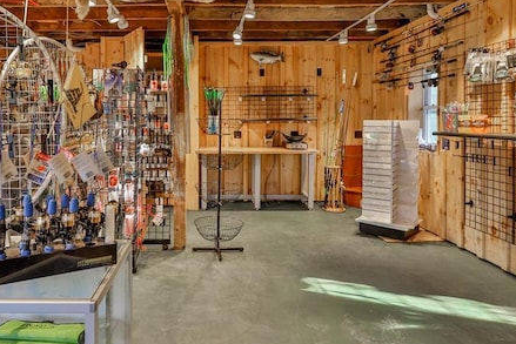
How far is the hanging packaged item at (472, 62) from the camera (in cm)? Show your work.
Endpoints: (475, 48), (465, 75)
True span ≈ 29.1 cm
Apparent span = √((475 - 465)² + (75 - 48)²) = 29 px
Focal length ≈ 380 px
Depth = focal length · true span / apparent span = 380 · 29.1 / 29 = 381.3 cm
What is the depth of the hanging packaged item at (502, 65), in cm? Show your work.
Endpoints: (498, 54), (504, 81)
True span ≈ 25.8 cm
Apparent span = √((504 - 498)² + (81 - 54)²) = 28 px
Depth = focal length · true span / apparent span = 380 · 25.8 / 28 = 350.1 cm
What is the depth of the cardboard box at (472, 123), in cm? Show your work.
Endpoints: (458, 123), (490, 124)
True span ≈ 31.9 cm
Apparent span = √((490 - 458)² + (124 - 123)²) = 32 px
Depth = focal length · true span / apparent span = 380 · 31.9 / 32 = 378.8 cm
